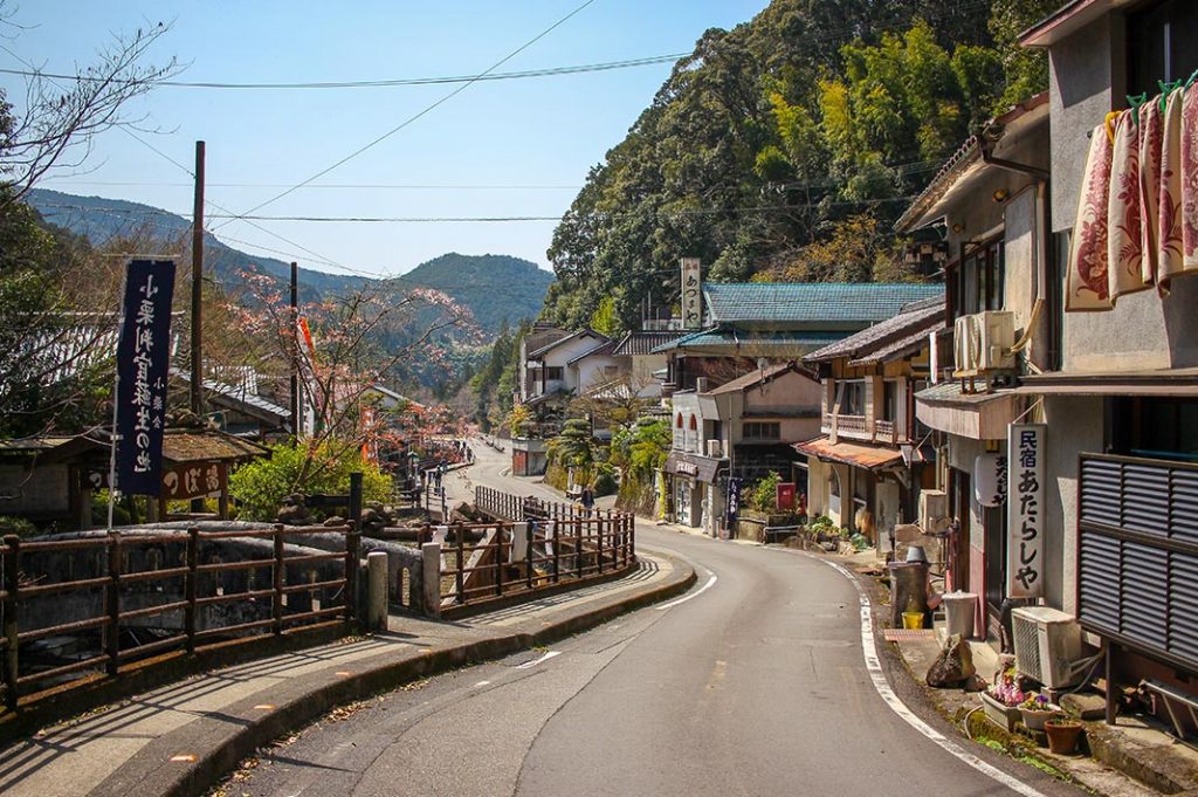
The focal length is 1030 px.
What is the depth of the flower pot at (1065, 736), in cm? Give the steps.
Edges: (1044, 730), (1082, 730)
True size ~ 30.7 cm
Size in pixels = 1082 - 1044 = 38 px
Distance from the camera = focal length * true size / size in pixels = 1030 * 30.7 / 38 = 832.1 cm
